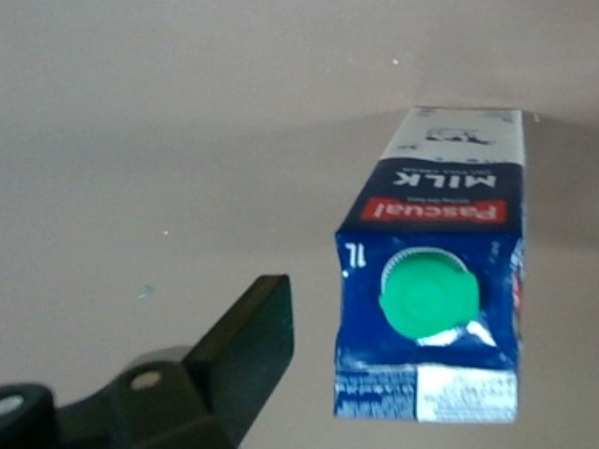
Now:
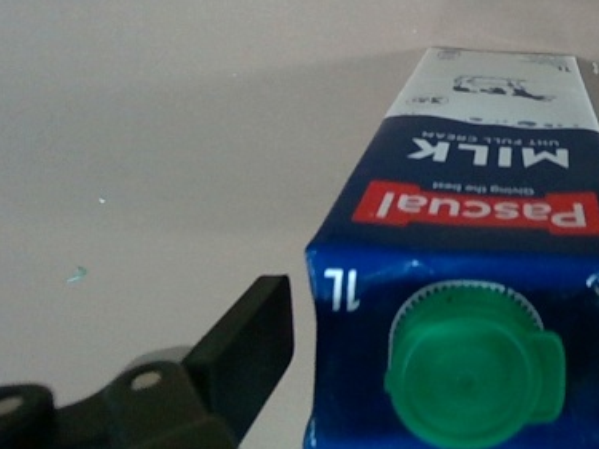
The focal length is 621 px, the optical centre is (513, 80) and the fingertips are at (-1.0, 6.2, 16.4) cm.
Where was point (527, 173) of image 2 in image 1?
[467, 191]
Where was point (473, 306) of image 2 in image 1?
[428, 262]
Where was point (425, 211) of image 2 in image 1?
[402, 213]
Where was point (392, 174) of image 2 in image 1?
[383, 194]
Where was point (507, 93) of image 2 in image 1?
[462, 140]
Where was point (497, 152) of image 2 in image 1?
[450, 179]
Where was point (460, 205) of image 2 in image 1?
[423, 209]
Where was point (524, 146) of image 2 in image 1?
[468, 174]
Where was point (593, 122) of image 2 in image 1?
[518, 158]
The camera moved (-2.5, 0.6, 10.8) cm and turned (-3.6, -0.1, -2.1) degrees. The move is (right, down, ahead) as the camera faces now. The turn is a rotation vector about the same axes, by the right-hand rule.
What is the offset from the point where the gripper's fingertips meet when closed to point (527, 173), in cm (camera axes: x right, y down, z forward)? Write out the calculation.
In image 1: (467, 191)
Lens distortion: small
With the camera's turn undone = (467, 191) rotated by (3.6, 0.1, 2.1) degrees = (465, 149)
Shift in x = 465 - 527 = -62 px
Pixels from centre = 465 - 513 = -48 px
Depth = (focal length * move right - pixels from centre * move ahead) / shift = (621 * (-2.5) - (-48) * 10.8) / (-62) = (-1552.5 - (-518.4)) / (-62) = -1034.1 / (-62) = 16.7 cm
Right of the camera = (x - centre x) * depth / focal length = (527 - 513) * 16.7 / 621 = 0.4 cm
Down from the camera = (y - centre y) * depth / focal length = (173 - 80) * 16.7 / 621 = 2.5 cm
Offset = (right, down, depth) - fingertips = (0.4, 2.5, 16.7) - (-1.0, 6.2, 16.4) = (1.4, -3.7, 0.3) cm
Between the fingers? no
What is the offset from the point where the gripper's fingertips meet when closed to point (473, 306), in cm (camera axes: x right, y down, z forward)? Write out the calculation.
In image 1: (428, 262)
Lens distortion: small
With the camera's turn undone = (428, 262) rotated by (3.6, 0.1, 2.1) degrees = (425, 217)
Shift in y = 217 - 306 = -89 px
Pixels from centre = 217 - 80 = 137 px
Depth = (focal length * move down - pixels from centre * move ahead) / shift = (621 * 0.6 - 137 * 10.8) / (-89) = (372.6 - 1479.6) / (-89) = -1107 / (-89) = 12.4 cm
Right of the camera = (x - centre x) * depth / focal length = (473 - 513) * 12.4 / 621 = -0.8 cm
Down from the camera = (y - centre y) * depth / focal length = (306 - 80) * 12.4 / 621 = 4.5 cm
Offset = (right, down, depth) - fingertips = (-0.8, 4.5, 12.4) - (-1.0, 6.2, 16.4) = (0.2, -1.7, -4.0) cm
Between the fingers? no
